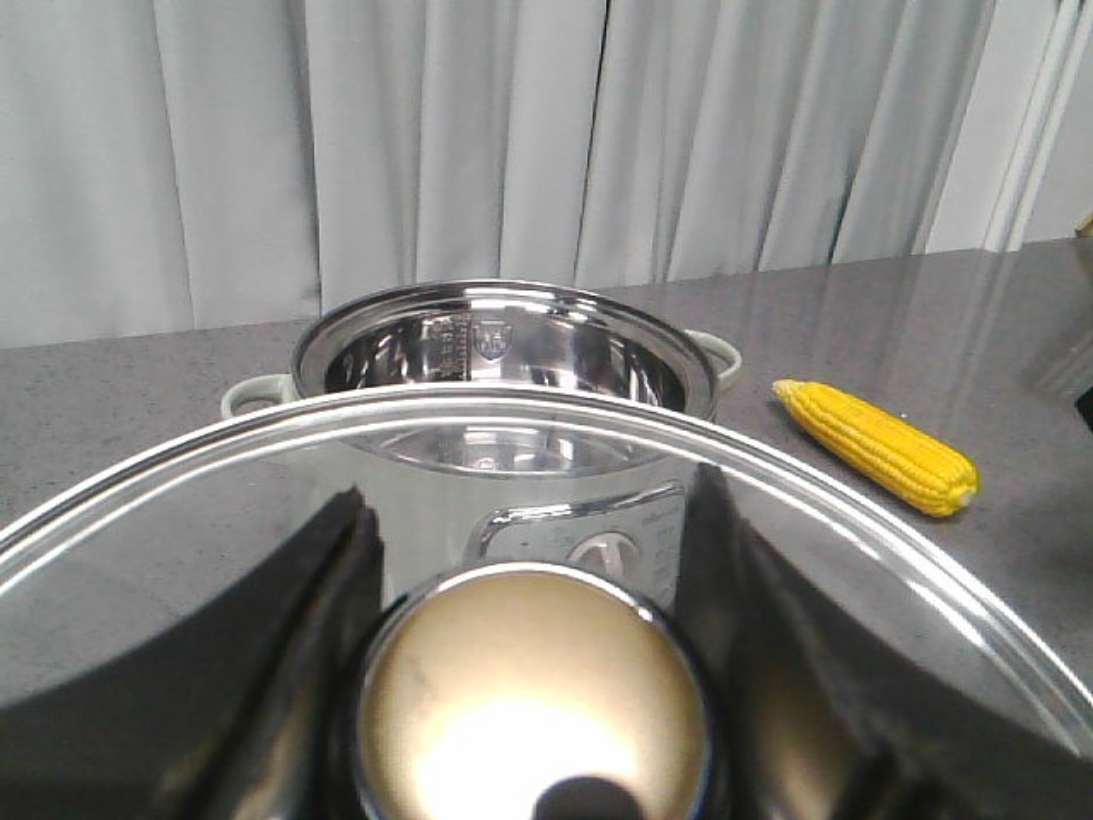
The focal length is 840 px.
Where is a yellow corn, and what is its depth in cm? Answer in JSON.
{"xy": [905, 460], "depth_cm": 59.4}
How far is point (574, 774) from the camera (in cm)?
8.5
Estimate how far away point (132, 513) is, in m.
0.161
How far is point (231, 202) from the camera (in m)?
0.739
